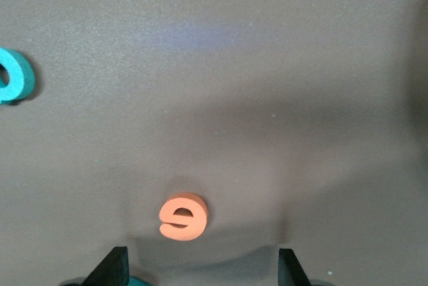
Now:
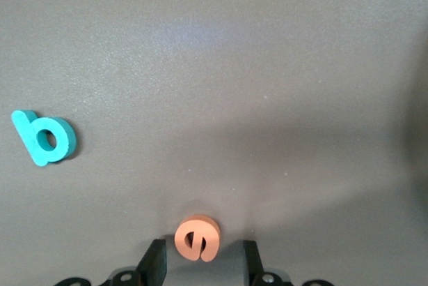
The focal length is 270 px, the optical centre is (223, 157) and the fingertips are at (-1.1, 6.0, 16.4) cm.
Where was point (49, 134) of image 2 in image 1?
[2, 68]
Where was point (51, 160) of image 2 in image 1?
[2, 98]
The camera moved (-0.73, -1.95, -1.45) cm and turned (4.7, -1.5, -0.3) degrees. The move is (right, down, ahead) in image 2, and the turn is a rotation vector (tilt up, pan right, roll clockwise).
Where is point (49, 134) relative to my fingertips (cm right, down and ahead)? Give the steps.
In image 1: (2, 68)
Lens distortion: small
With the camera's turn undone = (2, 68) rotated by (-4.7, 1.5, 0.3) degrees = (19, 92)
Shift in y = 92 - 134 = -42 px
Pixels from centre = 92 - 157 = -65 px
Depth = (focal length * move down - pixels from centre * move ahead) / shift = (270 * (-1.95) - (-65) * (-1.45)) / (-42) = (-526.5 - 94.25) / (-42) = -620.75 / (-42) = 14.8 cm
Right of the camera = (x - centre x) * depth / focal length = (49 - 223) * 14.8 / 270 = -9.5 cm
Down from the camera = (y - centre y) * depth / focal length = (134 - 157) * 14.8 / 270 = -1.3 cm
From the fingertips = (right, down, depth) - fingertips = (-9.5, -1.3, 14.8) - (-1.1, 6.0, 16.4) = (-8.4, -7.3, -1.6) cm
Between the fingers? no
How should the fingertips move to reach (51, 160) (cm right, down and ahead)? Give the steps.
In image 1: (2, 98)
Lens distortion: small
With the camera's turn undone = (2, 98) rotated by (-4.7, 1.5, 0.3) degrees = (17, 121)
Shift in y = 121 - 160 = -39 px
Pixels from centre = 121 - 157 = -36 px
Depth = (focal length * move down - pixels from centre * move ahead) / shift = (270 * (-1.95) - (-36) * (-1.45)) / (-39) = (-526.5 - 52.2) / (-39) = -578.7 / (-39) = 14.8 cm
Right of the camera: about -9.6 cm
Down from the camera: about 0.1 cm
From the fingertips = (right, down, depth) - fingertips = (-9.6, 0.1, 14.8) - (-1.1, 6.0, 16.4) = (-8.5, -5.9, -1.6) cm
Between the fingers? no
